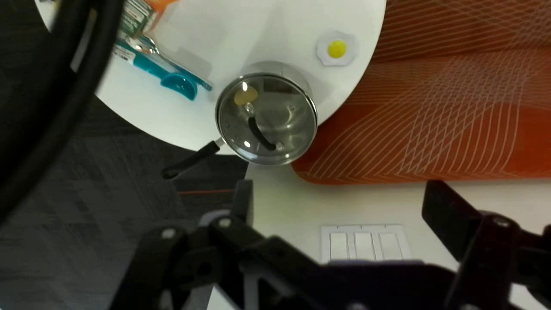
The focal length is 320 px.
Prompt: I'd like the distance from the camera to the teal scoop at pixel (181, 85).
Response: approximately 54 cm

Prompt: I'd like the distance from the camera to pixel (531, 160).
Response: approximately 61 cm

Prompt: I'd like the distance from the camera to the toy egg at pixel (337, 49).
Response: approximately 49 cm

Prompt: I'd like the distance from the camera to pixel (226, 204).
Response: approximately 198 cm

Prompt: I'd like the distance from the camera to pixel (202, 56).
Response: approximately 52 cm

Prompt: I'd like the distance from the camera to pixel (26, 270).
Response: approximately 271 cm

